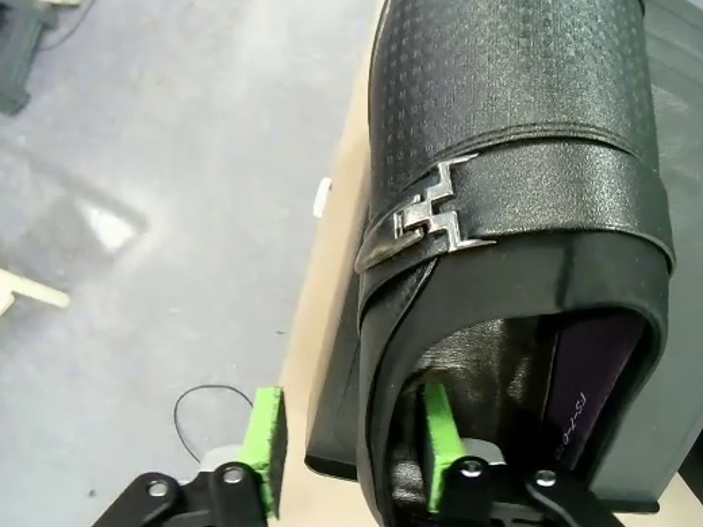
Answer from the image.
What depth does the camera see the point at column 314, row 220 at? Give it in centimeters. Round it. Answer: ~117 cm
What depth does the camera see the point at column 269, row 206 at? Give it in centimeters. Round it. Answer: ~117 cm
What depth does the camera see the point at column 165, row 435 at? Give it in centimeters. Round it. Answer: ~117 cm
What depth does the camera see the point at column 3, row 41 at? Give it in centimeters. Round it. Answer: ~111 cm
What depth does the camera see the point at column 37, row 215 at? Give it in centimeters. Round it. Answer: ~117 cm
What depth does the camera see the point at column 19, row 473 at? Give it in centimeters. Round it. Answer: ~117 cm
